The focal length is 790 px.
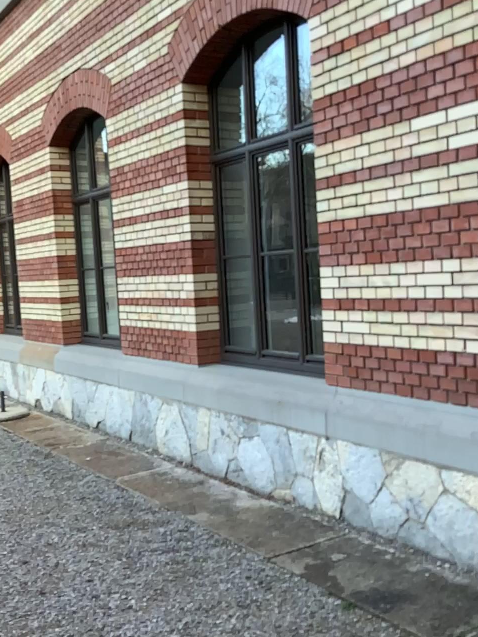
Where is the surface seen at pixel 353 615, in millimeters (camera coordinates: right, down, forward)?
(532, 1378, 3676)

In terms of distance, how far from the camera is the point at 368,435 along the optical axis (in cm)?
468

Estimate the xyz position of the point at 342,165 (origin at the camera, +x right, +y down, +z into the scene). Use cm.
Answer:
(63, -94, 480)

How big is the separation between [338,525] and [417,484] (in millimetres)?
680

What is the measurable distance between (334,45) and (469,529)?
114 inches

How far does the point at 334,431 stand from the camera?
16.1 feet

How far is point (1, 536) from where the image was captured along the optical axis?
5007 mm

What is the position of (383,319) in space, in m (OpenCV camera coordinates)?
(0.85, 0.00, 4.61)

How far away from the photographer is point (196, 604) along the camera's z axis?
386 centimetres

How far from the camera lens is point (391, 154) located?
4.43 metres

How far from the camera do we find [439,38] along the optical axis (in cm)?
407

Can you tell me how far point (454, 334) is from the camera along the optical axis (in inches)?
164

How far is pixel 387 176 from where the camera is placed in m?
4.47

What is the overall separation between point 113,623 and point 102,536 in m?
1.22

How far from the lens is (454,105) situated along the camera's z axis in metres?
4.03
